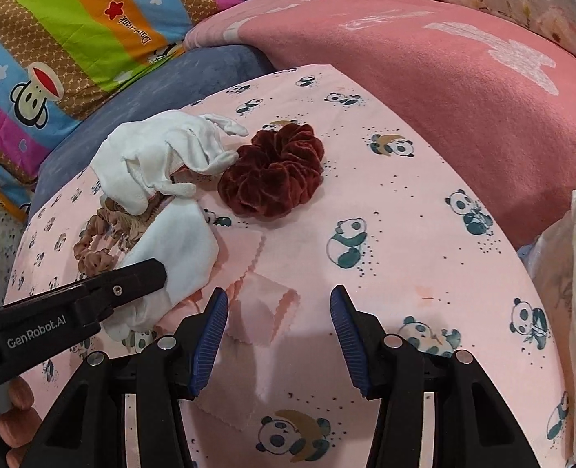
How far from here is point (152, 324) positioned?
0.127 m

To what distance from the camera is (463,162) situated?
0.259 metres

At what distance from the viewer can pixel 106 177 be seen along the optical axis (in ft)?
0.452

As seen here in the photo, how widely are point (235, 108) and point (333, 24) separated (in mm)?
226

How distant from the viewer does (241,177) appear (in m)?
0.147

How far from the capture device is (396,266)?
125 millimetres

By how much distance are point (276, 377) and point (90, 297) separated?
95 mm

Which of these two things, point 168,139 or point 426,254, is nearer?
point 426,254

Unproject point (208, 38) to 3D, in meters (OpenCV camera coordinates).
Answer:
(-0.232, -0.587, 0.562)

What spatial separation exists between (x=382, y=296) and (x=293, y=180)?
78 mm

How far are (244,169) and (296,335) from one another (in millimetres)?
100

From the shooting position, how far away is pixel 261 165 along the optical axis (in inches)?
6.16

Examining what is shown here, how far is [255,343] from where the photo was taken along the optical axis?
120mm

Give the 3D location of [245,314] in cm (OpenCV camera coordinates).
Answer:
(-2.3, 4.3, 13.0)

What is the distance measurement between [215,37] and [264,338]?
0.761m

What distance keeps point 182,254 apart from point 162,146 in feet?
0.240

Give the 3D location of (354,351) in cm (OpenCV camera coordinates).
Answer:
(2.4, 4.2, 8.2)

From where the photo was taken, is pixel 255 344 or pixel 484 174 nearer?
pixel 255 344

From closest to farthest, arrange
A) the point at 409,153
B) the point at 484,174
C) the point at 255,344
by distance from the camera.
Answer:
the point at 255,344 → the point at 409,153 → the point at 484,174

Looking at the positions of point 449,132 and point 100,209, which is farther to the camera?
point 449,132

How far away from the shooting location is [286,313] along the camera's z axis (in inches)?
4.94

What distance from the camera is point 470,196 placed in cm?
13.5

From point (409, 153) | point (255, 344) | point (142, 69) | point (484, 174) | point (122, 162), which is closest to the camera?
point (255, 344)
